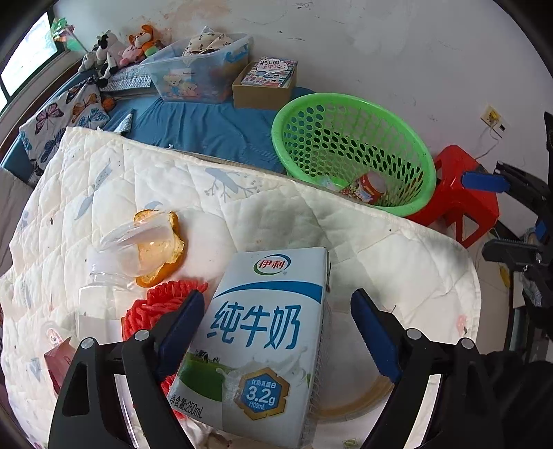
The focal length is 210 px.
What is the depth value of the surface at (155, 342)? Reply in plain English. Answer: Around 6.6 cm.
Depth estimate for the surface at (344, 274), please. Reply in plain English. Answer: I'd say 16.8 cm.
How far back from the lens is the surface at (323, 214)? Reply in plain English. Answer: I'd say 18.9 cm.
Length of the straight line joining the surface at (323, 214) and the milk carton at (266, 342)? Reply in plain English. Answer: ~13.2 cm
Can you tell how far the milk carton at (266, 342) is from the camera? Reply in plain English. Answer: Close to 8.5 cm.
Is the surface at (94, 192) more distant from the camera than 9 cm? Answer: yes
